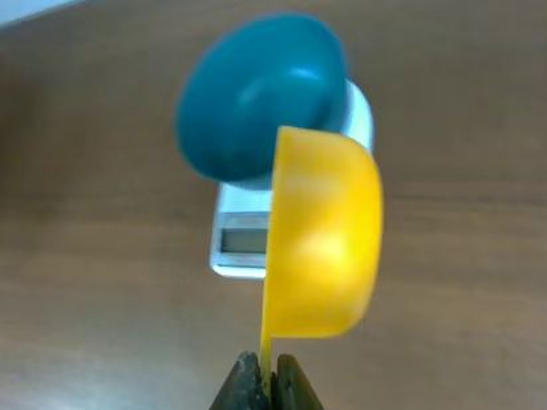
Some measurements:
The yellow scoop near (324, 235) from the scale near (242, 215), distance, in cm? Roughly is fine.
About 35 cm, straight-line.
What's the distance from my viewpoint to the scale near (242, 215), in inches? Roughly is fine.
Roughly 17 in from the viewpoint.
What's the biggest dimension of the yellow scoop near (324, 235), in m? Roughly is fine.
It comes to about 0.05 m.
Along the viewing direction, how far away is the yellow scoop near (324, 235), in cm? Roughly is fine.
Roughly 10 cm from the viewpoint.
